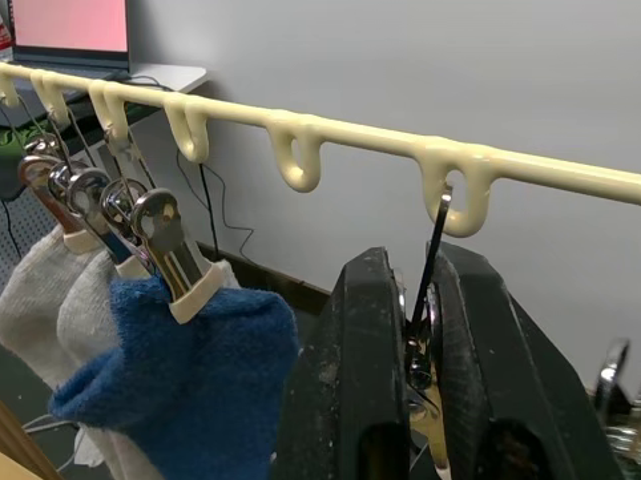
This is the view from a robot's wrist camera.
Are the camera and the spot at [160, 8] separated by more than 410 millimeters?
yes
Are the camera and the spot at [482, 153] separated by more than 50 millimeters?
yes
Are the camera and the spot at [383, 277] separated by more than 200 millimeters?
no
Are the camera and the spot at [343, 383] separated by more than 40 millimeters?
yes
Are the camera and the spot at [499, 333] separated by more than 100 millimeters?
no
